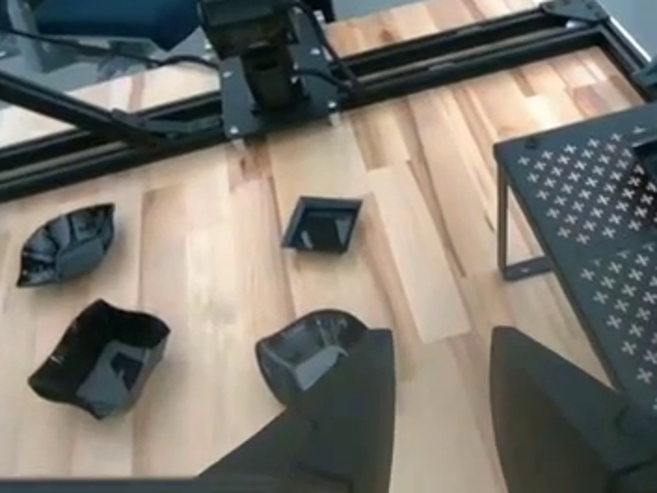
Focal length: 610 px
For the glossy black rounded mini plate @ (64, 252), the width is 8.8 cm.
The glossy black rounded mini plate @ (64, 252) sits 55.5 cm from the camera.
